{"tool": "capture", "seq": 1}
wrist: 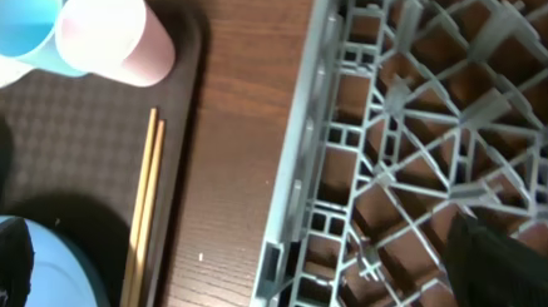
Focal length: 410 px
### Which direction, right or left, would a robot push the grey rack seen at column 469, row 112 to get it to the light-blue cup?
Left

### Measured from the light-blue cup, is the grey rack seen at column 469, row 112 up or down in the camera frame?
Down

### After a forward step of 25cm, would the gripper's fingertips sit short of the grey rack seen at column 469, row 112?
No

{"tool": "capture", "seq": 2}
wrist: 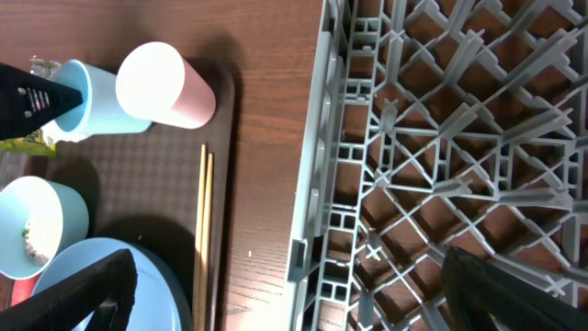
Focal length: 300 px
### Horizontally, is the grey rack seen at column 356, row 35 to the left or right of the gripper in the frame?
Right

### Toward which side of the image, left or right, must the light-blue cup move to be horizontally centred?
Right

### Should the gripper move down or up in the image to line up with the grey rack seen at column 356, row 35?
Up

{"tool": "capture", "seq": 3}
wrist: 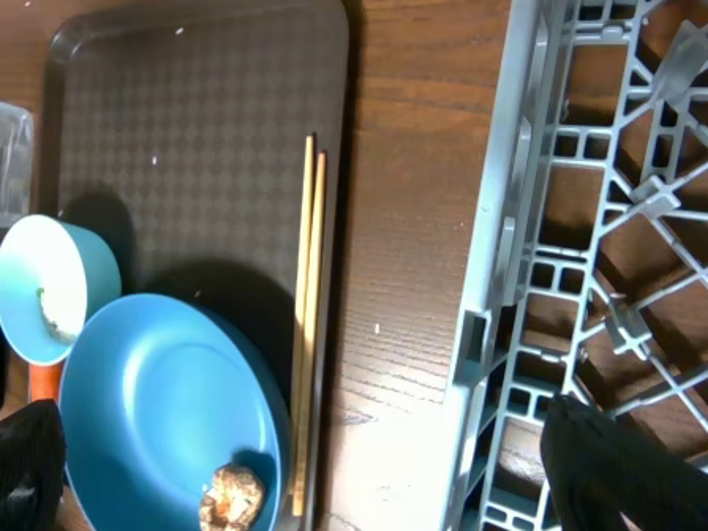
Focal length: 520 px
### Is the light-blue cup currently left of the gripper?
Yes

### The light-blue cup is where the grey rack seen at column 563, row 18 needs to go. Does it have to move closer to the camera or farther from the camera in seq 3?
Farther

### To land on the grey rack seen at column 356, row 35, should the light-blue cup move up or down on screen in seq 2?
Up

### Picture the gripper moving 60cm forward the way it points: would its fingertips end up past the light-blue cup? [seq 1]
Yes

